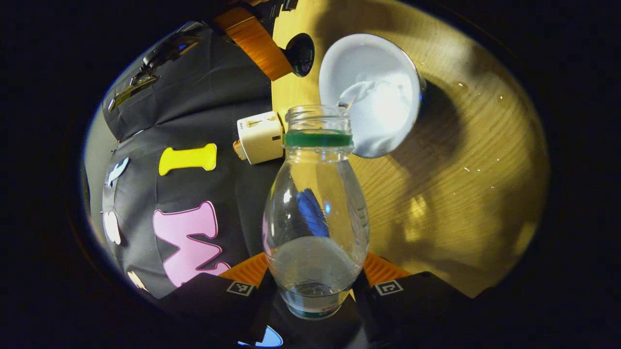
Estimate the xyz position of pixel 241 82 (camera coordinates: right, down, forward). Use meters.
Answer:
(-0.299, -0.444, 0.476)

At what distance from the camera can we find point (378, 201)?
0.481 feet

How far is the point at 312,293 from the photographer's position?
6.8 cm

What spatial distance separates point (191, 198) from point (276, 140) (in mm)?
376

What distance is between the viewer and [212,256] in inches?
12.72

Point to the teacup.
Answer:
[373,92]

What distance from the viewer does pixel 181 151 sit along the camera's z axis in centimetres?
45.4

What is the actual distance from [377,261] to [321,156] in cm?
9.5

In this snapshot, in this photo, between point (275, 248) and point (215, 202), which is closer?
point (275, 248)

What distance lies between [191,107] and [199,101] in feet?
0.140

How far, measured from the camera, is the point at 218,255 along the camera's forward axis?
1.093ft

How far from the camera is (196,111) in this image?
43.8cm

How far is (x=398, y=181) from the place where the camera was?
11.1cm

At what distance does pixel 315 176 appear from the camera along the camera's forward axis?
0.229 ft

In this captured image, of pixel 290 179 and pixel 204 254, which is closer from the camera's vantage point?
pixel 290 179

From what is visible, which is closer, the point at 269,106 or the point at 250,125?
the point at 250,125

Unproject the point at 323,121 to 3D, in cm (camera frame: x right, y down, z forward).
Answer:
(0.4, -2.9, 6.8)

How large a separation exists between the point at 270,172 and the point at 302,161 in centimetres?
53.2
